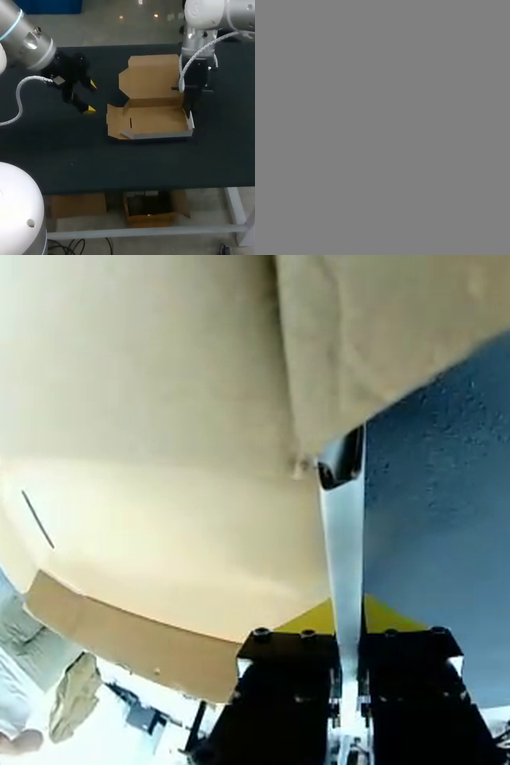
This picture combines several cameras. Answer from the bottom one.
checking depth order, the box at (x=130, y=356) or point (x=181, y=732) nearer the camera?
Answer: The box at (x=130, y=356)
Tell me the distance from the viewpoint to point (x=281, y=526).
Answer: 4.5 in
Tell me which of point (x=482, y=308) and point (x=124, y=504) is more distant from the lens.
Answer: Point (x=124, y=504)
